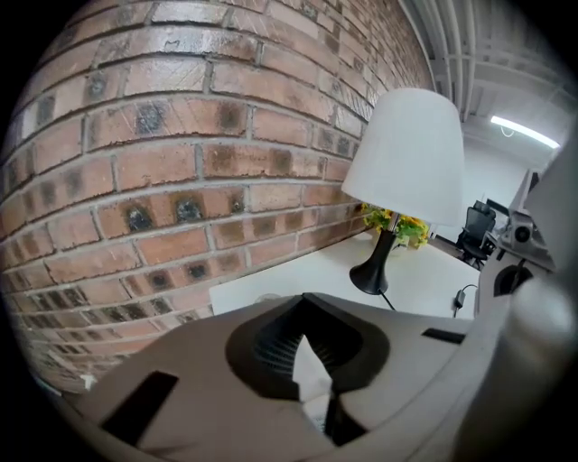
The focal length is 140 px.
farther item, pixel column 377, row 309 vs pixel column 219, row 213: pixel column 219, row 213
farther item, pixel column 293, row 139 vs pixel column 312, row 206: pixel column 312, row 206
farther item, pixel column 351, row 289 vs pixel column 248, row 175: pixel column 351, row 289
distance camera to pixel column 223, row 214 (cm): 19.8
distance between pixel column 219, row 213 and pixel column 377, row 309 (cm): 22.3
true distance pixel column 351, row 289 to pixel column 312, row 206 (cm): 20.3
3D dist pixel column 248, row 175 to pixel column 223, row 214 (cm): 7.3
